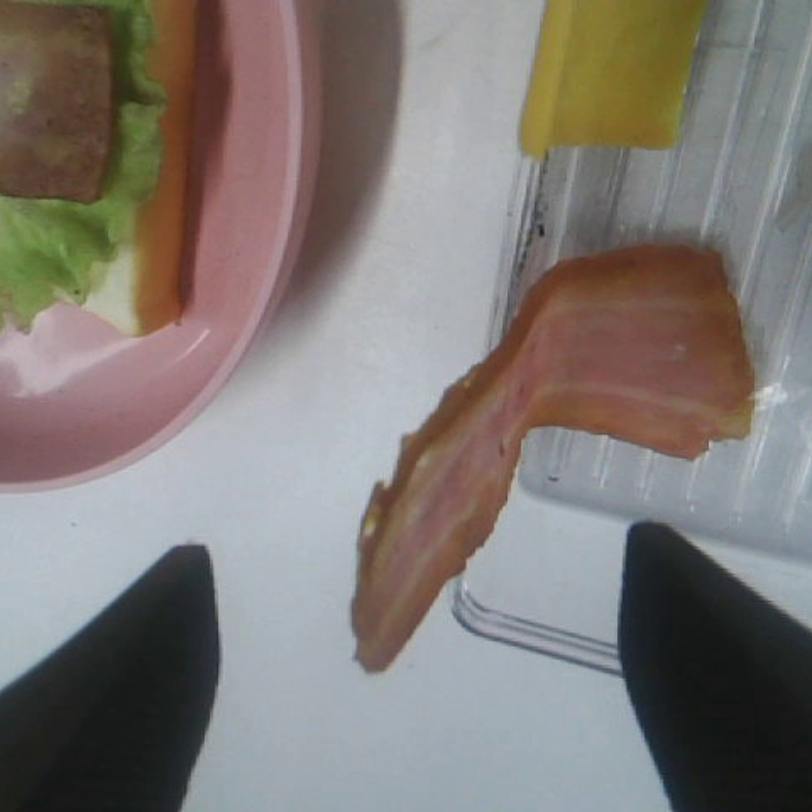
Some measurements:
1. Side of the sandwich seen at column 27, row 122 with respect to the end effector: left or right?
left
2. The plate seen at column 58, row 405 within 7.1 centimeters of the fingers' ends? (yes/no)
no
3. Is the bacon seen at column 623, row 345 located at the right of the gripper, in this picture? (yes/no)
yes
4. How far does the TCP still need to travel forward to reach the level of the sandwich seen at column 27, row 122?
10.0 centimeters
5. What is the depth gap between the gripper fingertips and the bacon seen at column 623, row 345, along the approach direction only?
7.8 centimeters
